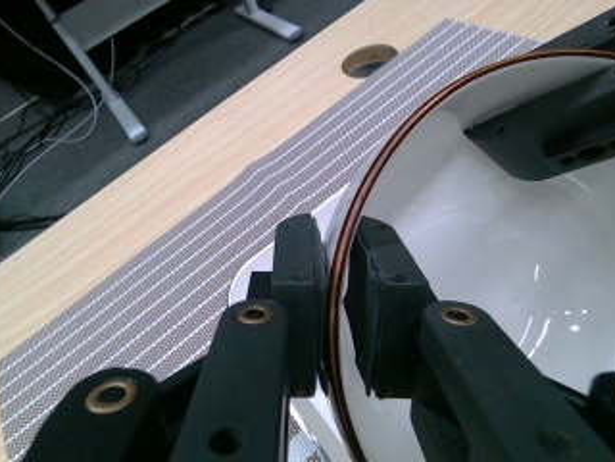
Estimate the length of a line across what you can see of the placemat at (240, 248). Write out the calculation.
Real span ~ 44.4 cm
Edges: (5, 433), (510, 37)
Span in pixels = sqrt((510 - 5)**2 + (433 - 37)**2) = 642 px
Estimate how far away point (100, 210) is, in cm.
34.8
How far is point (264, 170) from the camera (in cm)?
31.6
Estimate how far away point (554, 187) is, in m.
0.126
